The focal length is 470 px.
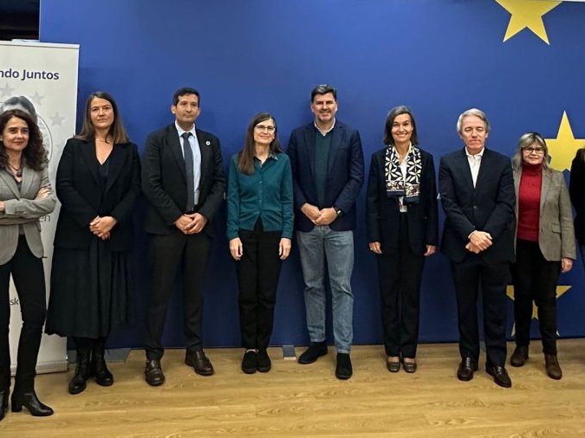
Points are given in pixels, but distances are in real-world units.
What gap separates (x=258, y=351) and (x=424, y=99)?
2.19m

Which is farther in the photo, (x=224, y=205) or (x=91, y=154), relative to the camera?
(x=224, y=205)

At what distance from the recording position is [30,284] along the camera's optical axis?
7.71 feet

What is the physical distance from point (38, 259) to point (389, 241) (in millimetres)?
1952

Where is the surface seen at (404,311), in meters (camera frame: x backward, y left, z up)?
(-2.95, -0.71, -0.59)

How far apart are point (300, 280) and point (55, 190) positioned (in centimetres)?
171

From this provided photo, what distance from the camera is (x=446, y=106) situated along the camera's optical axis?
11.5 feet

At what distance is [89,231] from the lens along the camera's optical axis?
2.67m

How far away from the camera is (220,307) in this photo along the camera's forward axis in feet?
11.2

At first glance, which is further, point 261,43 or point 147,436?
point 261,43

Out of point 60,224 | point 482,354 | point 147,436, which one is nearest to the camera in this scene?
point 147,436

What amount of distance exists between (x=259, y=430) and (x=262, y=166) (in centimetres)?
153

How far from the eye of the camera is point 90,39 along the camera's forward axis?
10.8 feet

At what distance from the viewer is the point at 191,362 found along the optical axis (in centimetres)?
302

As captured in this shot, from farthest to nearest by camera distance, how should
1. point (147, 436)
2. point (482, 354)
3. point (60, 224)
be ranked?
point (482, 354)
point (60, 224)
point (147, 436)

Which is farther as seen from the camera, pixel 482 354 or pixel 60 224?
pixel 482 354

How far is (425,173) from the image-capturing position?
2.90 metres

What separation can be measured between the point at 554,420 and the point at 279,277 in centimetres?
184

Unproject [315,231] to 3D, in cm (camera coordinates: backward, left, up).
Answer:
(-301, -15, -8)

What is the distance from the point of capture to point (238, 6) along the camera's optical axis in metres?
3.39

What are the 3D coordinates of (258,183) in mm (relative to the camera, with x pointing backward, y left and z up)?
(-2929, 210, 220)

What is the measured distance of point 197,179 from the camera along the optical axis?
2.94m

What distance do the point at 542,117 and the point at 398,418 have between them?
260cm
